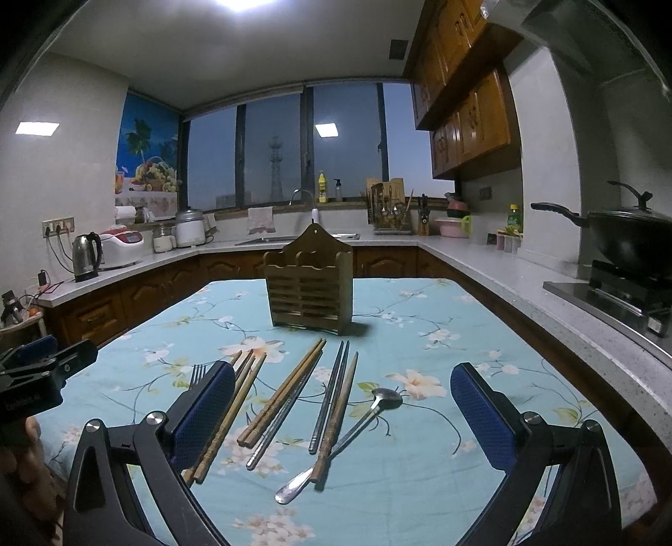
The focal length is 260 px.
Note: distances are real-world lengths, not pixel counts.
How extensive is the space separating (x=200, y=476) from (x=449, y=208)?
6.270 ft

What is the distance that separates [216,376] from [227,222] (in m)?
2.26

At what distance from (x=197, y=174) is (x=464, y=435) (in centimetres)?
276.2

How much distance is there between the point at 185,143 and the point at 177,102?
1.570 feet

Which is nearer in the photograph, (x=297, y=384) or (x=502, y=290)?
(x=297, y=384)

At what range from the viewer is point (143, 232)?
5.054 feet

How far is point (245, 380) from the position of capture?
0.997 ft

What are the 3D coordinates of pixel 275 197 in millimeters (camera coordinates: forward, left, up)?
(2116, 576, 796)

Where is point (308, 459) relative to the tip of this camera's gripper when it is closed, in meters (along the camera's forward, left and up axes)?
(0.058, 0.030, -0.112)

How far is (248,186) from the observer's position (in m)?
2.11

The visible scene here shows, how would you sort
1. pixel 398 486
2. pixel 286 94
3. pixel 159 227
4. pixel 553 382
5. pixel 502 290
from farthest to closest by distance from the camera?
pixel 286 94
pixel 159 227
pixel 502 290
pixel 553 382
pixel 398 486

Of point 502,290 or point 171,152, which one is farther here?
point 171,152

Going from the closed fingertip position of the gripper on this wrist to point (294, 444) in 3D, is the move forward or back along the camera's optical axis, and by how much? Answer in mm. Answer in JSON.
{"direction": "forward", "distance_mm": 76}

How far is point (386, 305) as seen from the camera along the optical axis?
1.846ft

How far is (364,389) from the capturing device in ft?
0.94

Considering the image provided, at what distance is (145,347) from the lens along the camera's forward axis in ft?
1.18

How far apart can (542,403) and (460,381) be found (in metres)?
0.23

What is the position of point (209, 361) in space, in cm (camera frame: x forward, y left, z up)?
(34.2, 19.8, -11.0)

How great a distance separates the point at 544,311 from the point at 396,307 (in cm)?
30.6

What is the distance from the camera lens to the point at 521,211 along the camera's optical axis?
41.25 inches

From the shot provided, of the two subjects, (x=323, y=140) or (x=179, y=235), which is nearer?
(x=179, y=235)

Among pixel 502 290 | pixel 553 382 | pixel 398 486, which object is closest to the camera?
pixel 398 486

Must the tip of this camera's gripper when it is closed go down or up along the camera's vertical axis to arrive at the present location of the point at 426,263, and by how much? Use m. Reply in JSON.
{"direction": "up", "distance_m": 0.162}

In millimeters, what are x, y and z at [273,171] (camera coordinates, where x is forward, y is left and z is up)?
(2071, 606, 1032)

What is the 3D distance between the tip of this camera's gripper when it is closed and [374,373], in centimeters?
20.6

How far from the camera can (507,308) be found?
47.1 cm

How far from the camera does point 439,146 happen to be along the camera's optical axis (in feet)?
5.22
